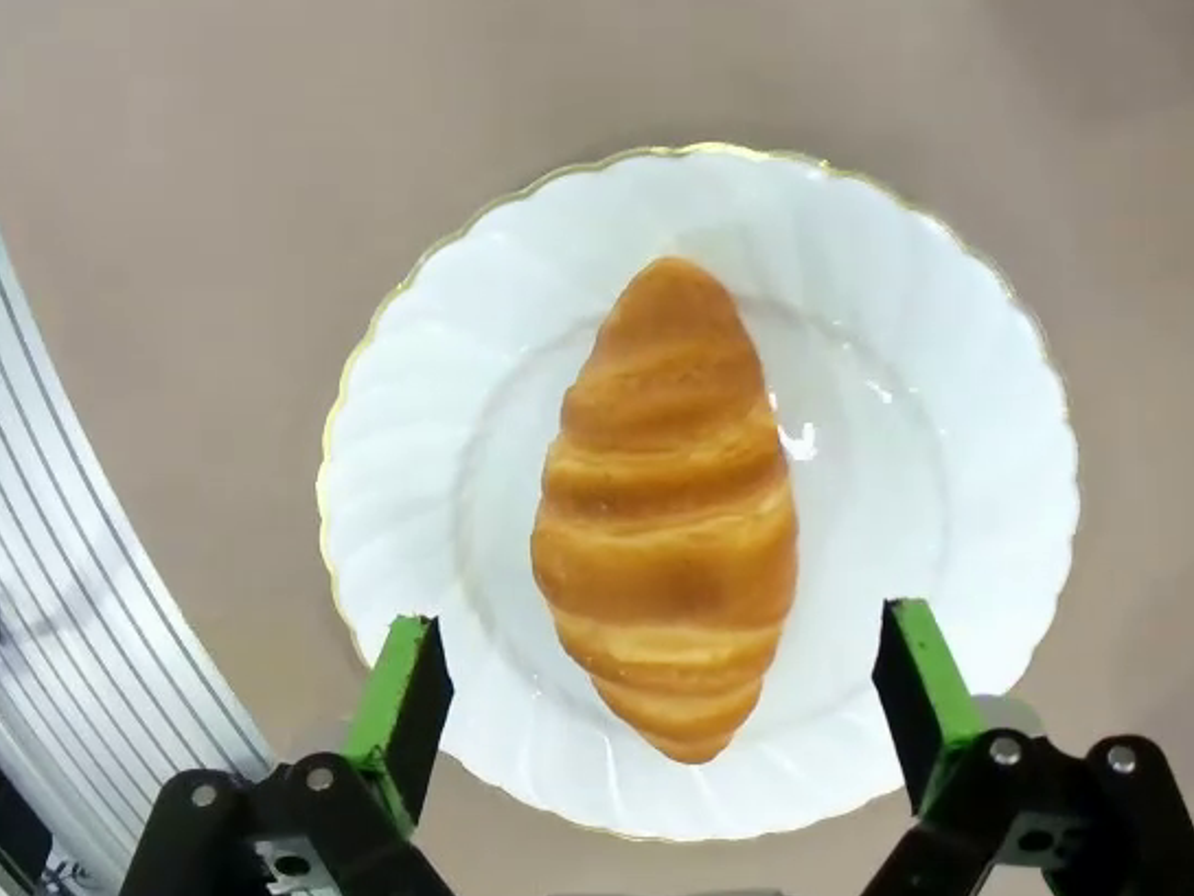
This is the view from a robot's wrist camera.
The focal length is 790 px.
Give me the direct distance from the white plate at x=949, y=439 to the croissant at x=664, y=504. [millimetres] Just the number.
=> 88
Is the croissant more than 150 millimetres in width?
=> No.
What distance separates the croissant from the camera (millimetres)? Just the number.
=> 181
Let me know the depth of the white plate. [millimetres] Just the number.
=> 209
